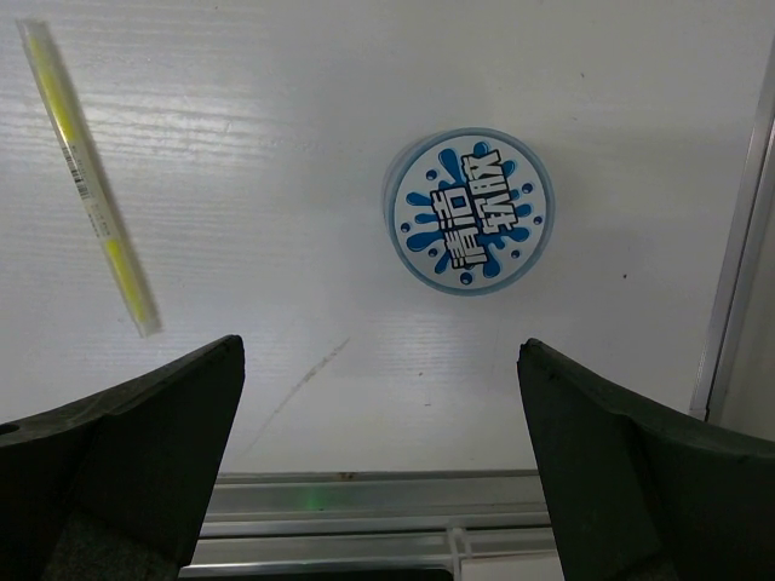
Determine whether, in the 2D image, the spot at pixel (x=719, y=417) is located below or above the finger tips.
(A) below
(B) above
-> (A)
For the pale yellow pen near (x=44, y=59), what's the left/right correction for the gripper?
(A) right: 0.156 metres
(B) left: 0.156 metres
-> (B)
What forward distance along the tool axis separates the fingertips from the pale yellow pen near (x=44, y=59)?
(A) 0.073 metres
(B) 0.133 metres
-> (B)
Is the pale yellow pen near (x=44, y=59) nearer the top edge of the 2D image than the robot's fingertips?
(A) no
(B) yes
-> (B)
